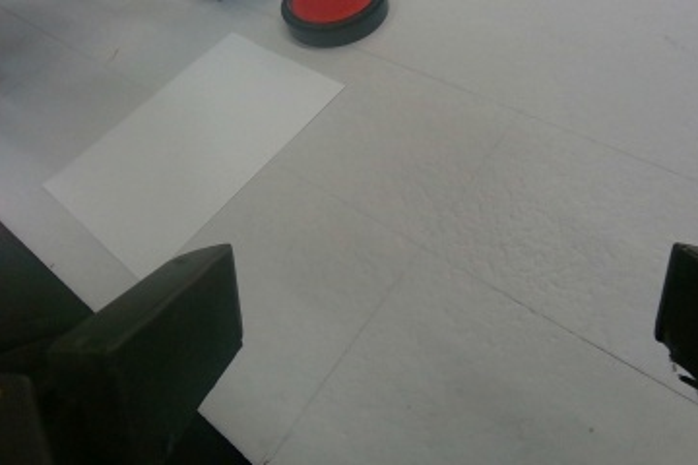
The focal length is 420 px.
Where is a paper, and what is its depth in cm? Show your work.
Pixel: (192, 146)
Edges: (94, 235), (274, 55)
Apparent size = sqrt((274 - 94)^2 + (235 - 55)^2) = 255 px
True size ≈ 14.5 cm
Distance = focal length * true size / apparent size = 420 * 14.5 / 255 = 23.9 cm
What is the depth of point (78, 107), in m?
0.265
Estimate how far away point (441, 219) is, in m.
0.196
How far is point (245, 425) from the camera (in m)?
0.163
